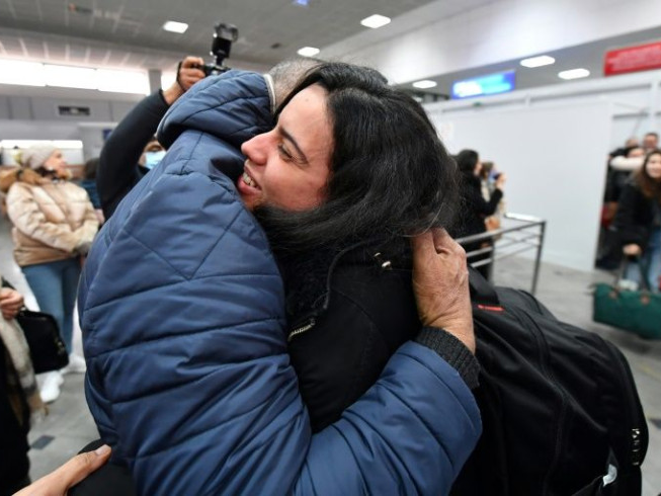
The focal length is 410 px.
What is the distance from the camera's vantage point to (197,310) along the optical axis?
507 mm

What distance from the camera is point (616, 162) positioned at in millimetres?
5034

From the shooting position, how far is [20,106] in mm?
11405

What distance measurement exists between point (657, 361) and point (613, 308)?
566 mm

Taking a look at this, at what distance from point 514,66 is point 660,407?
22.8 ft

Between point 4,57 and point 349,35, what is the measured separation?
8978 mm

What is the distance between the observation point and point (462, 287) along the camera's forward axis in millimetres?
712

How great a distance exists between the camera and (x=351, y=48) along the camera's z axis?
10.2 m

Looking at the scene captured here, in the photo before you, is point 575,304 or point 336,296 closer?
point 336,296

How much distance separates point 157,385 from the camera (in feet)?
1.64

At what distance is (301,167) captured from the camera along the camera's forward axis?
0.72 m

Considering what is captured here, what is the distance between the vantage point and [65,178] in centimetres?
290

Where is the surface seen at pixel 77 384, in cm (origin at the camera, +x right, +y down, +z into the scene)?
(-168, 90, 280)

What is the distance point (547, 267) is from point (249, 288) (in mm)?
6027

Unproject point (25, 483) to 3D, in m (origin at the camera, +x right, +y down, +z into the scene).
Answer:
(-1.12, 0.87, 1.56)

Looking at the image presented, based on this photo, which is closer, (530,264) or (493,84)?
(530,264)

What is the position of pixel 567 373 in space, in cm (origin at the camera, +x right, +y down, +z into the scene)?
(45, 24, 77)

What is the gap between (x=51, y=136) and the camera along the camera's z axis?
12.1 meters

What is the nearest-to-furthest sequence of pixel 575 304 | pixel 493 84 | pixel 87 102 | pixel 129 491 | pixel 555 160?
pixel 129 491, pixel 575 304, pixel 555 160, pixel 493 84, pixel 87 102

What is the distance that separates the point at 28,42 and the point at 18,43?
28 centimetres

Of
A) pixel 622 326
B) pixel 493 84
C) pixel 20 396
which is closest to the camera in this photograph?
pixel 20 396

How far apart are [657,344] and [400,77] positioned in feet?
27.0
